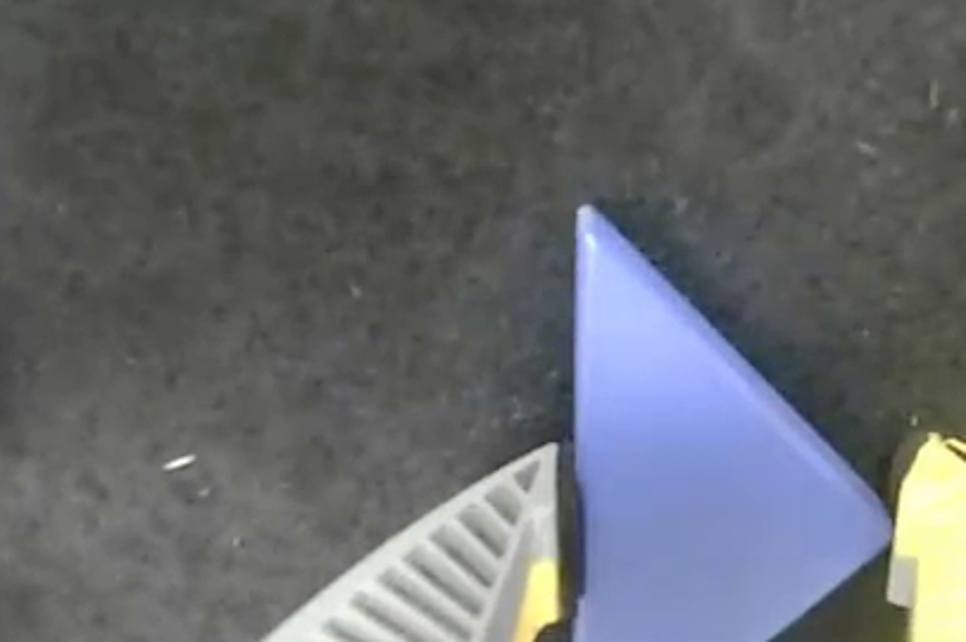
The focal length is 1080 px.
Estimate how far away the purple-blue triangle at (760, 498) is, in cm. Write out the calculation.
True span ~ 3.1 cm
Opposite edges: (576, 496), (878, 500)
Span in the image = sqrt((878 - 576)**2 + (500 - 496)**2) = 302 px
Distance from the camera = focal length * true span / span in the image = 1080 * 3.1 / 302 = 11.1 cm
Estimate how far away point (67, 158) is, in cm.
10.5
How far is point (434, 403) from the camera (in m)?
0.114
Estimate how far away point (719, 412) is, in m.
0.108
